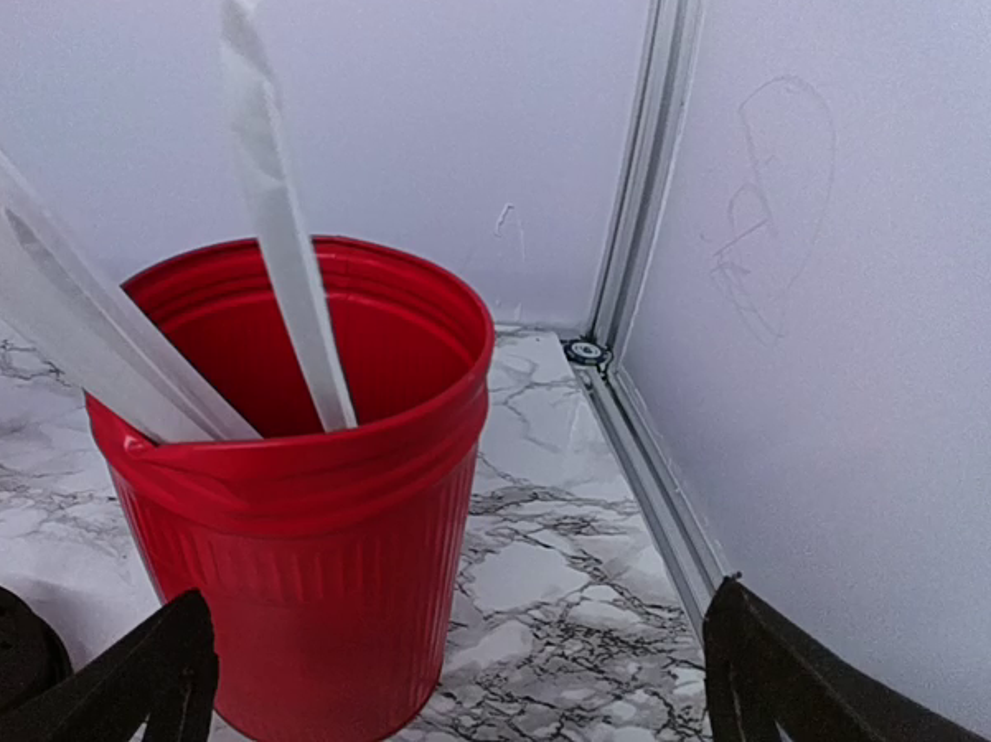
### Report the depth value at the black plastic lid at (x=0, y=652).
about 13.6 cm

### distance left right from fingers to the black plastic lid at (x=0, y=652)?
left 16.3 cm

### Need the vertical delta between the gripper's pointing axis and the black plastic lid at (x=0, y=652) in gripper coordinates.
down 7.1 cm

